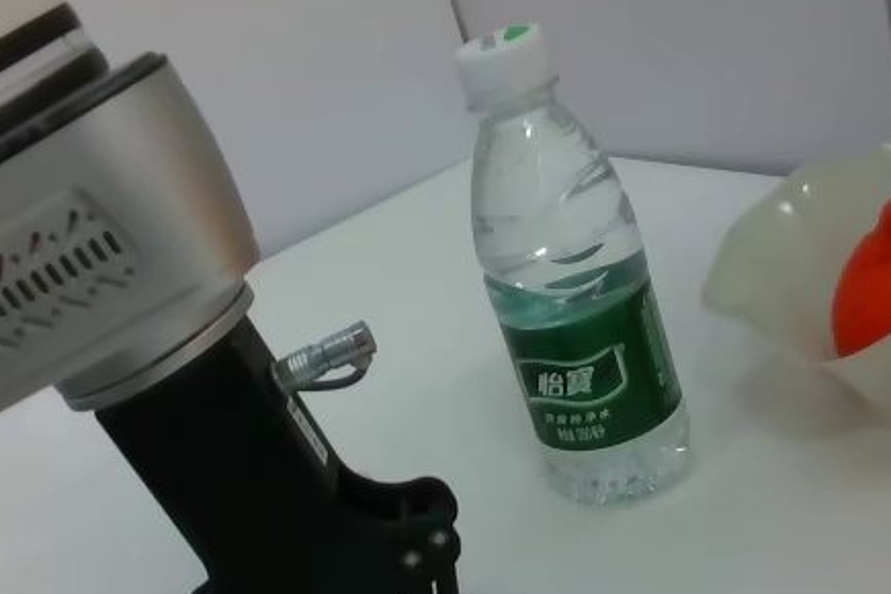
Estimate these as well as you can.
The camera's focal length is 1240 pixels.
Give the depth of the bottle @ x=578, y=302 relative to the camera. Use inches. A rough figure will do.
17 inches.
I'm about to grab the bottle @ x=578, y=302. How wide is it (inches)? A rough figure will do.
2 inches.
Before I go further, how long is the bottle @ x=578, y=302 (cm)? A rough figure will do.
18 centimetres.
